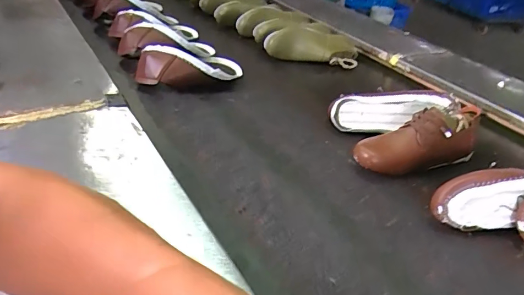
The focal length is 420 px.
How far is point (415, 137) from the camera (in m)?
0.65
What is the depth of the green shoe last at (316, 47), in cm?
104.9
